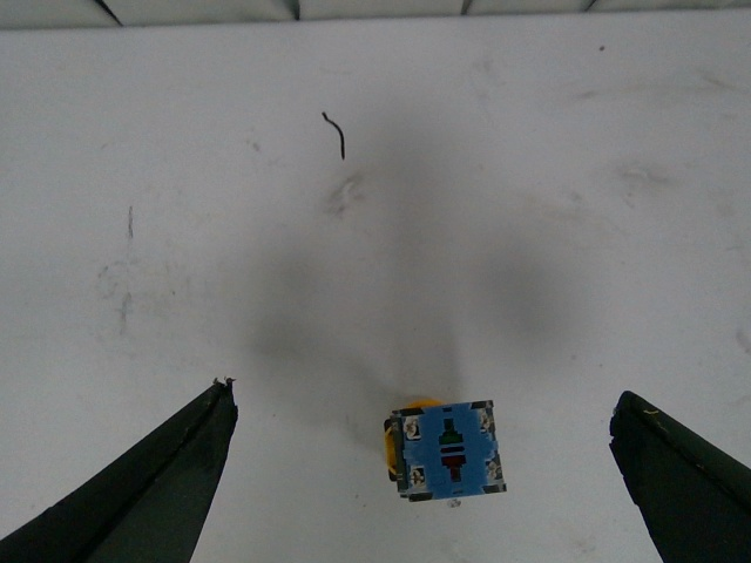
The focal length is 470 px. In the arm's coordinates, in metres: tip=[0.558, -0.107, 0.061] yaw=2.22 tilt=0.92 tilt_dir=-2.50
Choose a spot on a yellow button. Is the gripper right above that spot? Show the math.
Yellow button: pixel (453, 450)
Spot straight below the gripper: (397, 422)
Gap right in the image: about 0.019 m
Gap up in the image: about -0.010 m
Image right, in the arm's axes = (cos(yaw), sin(yaw)) = (cos(2.22), sin(2.22)) = (-0.605, 0.797)
Image up, in the arm's axes = (-sin(yaw), cos(yaw)) = (-0.797, -0.605)
Move = gap right * image right + gap up * image up = 0.019 * (-0.605, 0.797) + (-0.010) * (-0.797, -0.605) = (-0.004, 0.021) m
New position = tip + move = (0.558, -0.107) + (-0.004, 0.021) = (0.554, -0.086) m
Length of the move = sqrt((-0.004)^2 + 0.021^2) = 0.021 m
Lined up (within 0.02 m)? 0.021 >= 0.02, so no
